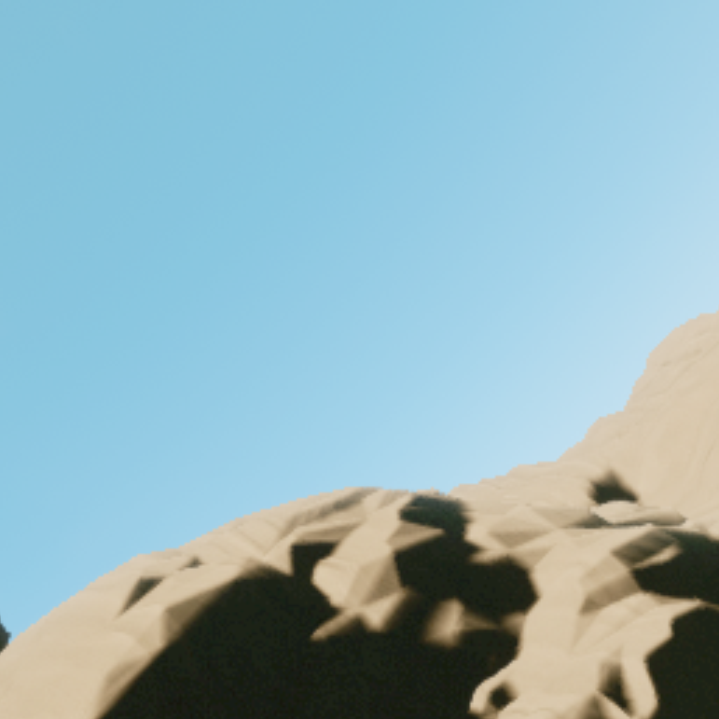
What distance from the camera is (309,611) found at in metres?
16.2

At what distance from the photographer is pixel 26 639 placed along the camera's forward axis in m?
17.2

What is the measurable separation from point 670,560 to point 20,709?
38.3 ft

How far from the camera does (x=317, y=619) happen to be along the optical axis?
16039 mm

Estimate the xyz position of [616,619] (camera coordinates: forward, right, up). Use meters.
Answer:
(16.32, 4.16, -4.50)

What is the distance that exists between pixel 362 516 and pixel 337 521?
1.90 ft

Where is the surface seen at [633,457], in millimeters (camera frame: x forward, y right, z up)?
(38618, 10431, -4083)

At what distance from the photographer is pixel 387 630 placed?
1609 centimetres

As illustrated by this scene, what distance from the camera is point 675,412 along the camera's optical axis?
36707mm

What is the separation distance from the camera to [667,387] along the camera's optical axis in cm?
3900

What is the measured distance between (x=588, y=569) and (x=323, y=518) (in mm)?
5081

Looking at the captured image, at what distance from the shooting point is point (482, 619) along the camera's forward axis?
16.8m

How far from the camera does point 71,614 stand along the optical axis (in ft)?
51.7

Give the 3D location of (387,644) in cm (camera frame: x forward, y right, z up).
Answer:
(1598, 35, -506)

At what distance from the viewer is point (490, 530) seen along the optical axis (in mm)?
18744

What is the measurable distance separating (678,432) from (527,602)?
826 inches

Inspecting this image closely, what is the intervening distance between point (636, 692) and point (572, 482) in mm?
23286

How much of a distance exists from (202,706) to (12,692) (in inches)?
131
